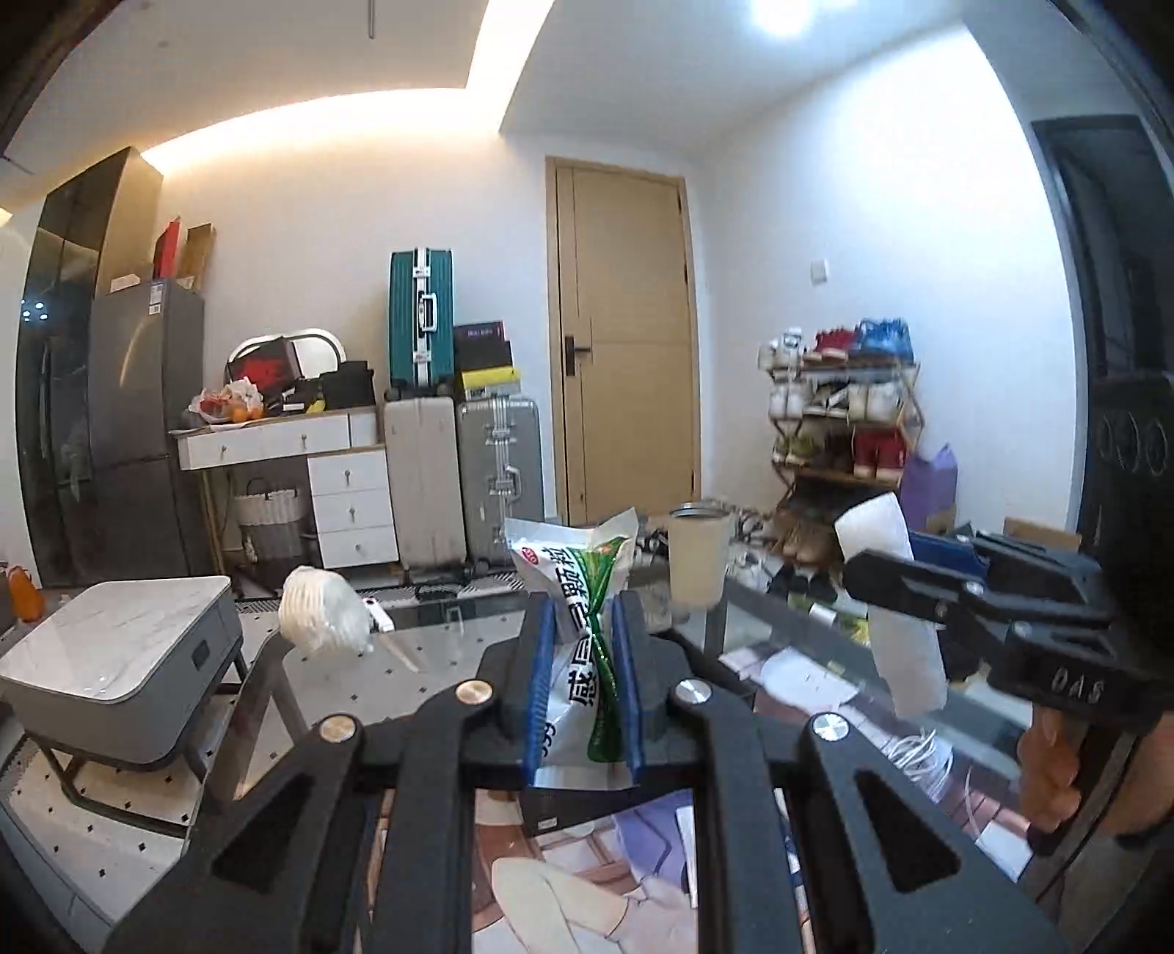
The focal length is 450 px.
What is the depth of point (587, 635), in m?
0.11
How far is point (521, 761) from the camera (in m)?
0.07
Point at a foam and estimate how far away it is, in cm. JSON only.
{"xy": [899, 639], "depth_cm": 12.9}
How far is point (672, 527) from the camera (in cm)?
54.1
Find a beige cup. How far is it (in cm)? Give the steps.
Position in the image: (698, 551)
Edges: (668, 556), (728, 556)
Apparent span = 728 − 668 = 60 px
Real span ≈ 7.4 cm
Depth = focal length × real span / apparent span = 450 × 7.4 / 60 = 55.5 cm
